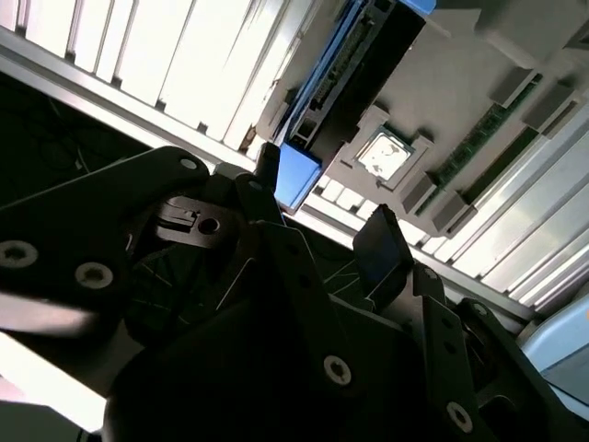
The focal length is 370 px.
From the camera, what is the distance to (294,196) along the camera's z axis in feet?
0.560

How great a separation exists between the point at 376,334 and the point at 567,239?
1.203 ft

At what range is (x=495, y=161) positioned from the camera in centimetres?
30.8

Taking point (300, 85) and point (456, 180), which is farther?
point (456, 180)

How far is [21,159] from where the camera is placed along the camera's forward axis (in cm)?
125.0

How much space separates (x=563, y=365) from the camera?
1.291 feet

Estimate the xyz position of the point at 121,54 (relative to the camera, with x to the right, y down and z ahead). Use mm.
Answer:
(-139, -134, 293)

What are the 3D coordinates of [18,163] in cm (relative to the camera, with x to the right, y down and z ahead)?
(-95.9, -19.5, 125.8)

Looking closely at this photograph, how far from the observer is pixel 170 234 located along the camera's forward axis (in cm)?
10.2

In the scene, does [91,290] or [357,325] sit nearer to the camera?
[91,290]

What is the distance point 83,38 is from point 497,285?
1.493 feet

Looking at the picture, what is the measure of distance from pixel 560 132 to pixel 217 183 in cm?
31.9

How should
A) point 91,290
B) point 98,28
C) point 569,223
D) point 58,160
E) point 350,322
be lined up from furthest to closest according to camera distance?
1. point 58,160
2. point 569,223
3. point 98,28
4. point 350,322
5. point 91,290

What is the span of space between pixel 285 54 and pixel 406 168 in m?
0.135

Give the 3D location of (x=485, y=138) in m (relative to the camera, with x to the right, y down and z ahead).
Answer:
(0.148, -0.062, 0.278)

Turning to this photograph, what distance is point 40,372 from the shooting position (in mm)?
60

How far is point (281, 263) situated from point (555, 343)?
422mm

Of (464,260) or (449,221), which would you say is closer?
(449,221)

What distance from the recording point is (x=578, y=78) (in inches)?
10.64

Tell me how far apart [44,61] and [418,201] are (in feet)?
1.092

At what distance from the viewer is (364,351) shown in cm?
8.1

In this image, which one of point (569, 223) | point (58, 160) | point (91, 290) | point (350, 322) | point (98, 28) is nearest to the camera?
point (91, 290)

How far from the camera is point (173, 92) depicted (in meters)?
0.306
